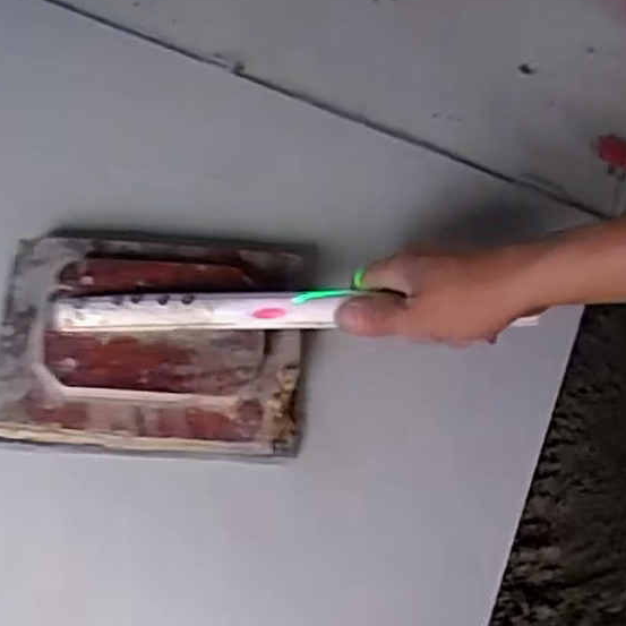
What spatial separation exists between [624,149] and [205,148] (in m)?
0.388

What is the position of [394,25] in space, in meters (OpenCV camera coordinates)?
(0.078, -0.281, 0.846)

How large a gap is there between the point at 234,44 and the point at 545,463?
463mm

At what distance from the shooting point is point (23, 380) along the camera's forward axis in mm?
593

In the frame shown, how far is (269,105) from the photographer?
770mm

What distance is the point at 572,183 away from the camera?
31.29 inches

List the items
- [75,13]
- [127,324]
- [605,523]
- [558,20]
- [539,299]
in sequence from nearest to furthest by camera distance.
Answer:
[539,299]
[127,324]
[605,523]
[75,13]
[558,20]

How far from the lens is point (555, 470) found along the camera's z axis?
0.659 m

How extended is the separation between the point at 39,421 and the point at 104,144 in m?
0.269

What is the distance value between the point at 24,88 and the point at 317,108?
26.2 cm

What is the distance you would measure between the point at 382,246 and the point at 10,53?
1.233ft

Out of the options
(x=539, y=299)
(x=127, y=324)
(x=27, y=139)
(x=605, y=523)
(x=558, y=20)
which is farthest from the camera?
(x=558, y=20)

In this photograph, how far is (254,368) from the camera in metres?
0.605

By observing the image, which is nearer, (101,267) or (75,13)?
(101,267)

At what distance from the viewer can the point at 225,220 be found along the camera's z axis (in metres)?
0.727

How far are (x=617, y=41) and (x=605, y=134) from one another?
0.120 m

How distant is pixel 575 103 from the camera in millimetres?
841

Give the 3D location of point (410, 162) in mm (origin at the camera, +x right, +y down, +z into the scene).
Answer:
(85, -133, 766)

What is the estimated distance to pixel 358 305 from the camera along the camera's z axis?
0.569 m

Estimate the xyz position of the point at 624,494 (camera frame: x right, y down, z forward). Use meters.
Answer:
(0.232, 0.136, 0.658)

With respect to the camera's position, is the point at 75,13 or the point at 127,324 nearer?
the point at 127,324

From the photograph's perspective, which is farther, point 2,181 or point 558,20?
point 558,20

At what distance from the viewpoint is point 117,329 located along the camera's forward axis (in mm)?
593
